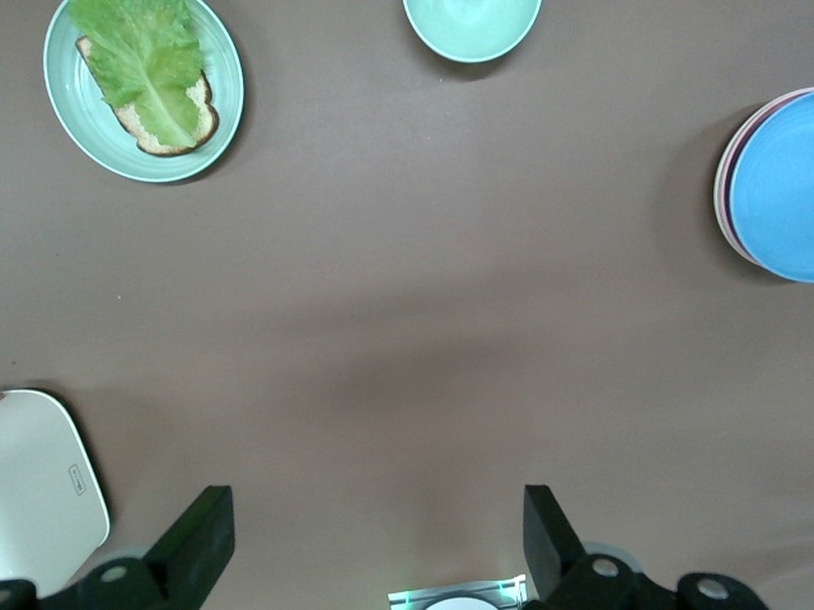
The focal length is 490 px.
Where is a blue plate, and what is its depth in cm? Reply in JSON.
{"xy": [772, 178], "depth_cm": 55.1}
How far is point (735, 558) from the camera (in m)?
0.684
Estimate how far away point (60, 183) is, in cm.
54.7
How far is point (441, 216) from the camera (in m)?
0.563
